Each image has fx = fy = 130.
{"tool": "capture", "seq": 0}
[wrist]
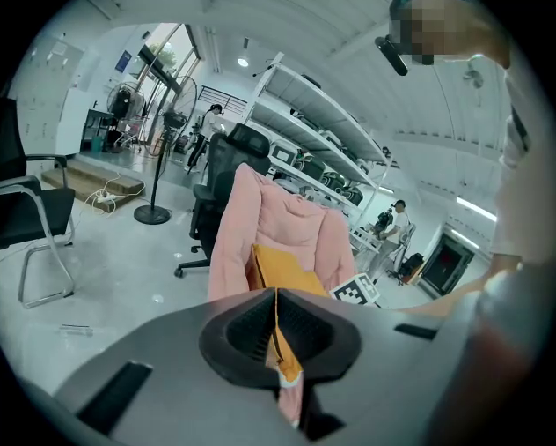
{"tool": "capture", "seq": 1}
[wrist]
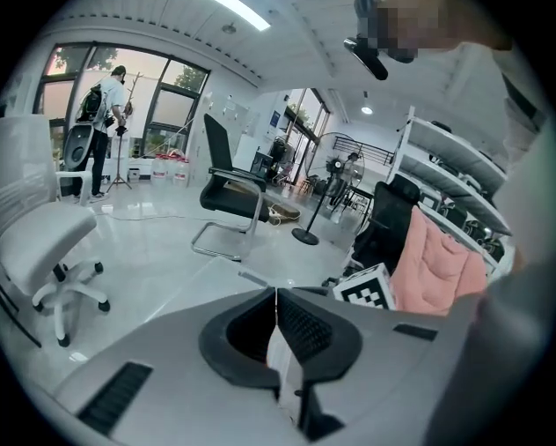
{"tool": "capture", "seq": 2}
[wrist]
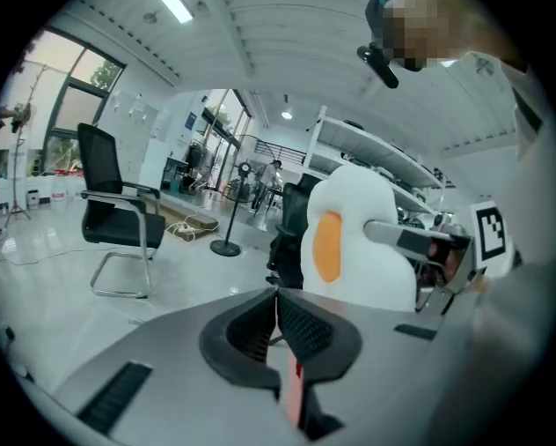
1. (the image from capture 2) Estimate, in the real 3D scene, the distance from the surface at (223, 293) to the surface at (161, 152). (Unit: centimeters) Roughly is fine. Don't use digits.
Three hundred fifteen centimetres
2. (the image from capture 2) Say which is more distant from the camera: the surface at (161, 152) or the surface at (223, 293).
The surface at (161, 152)
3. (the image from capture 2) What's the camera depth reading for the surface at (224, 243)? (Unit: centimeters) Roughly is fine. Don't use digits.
One hundred eighty-one centimetres
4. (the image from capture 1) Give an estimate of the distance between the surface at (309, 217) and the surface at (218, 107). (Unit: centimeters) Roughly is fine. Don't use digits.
Two hundred eighty-one centimetres
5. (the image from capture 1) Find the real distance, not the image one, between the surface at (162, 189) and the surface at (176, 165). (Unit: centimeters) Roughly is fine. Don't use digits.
Fifty-four centimetres
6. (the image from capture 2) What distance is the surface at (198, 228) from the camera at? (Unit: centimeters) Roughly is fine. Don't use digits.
One hundred eighty centimetres
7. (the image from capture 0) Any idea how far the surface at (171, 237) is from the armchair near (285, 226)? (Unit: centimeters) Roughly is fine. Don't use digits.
One hundred twenty-three centimetres
